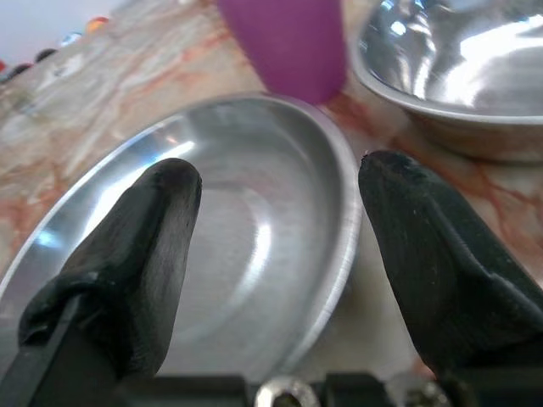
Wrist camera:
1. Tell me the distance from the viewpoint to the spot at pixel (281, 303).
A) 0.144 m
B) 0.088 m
A
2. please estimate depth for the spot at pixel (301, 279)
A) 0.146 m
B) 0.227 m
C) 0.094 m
A
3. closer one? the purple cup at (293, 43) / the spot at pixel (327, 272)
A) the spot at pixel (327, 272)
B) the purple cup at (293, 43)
A
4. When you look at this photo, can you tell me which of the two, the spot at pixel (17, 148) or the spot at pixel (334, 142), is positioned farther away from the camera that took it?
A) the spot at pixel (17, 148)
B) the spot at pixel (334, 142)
A
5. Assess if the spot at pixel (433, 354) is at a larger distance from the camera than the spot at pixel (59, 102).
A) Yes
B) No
B
